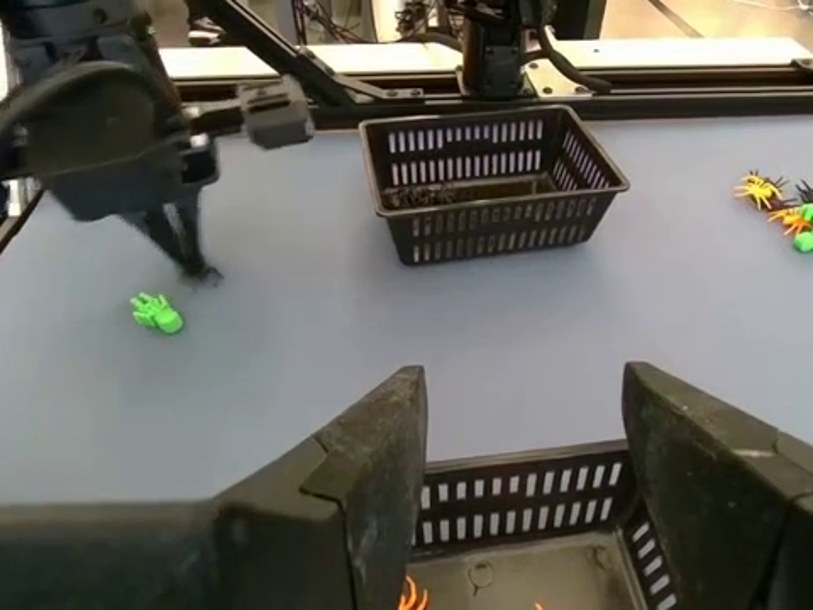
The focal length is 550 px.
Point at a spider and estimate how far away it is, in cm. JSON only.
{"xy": [763, 188], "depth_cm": 42.1}
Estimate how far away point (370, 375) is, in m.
0.298
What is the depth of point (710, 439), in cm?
7.5
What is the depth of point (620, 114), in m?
0.504
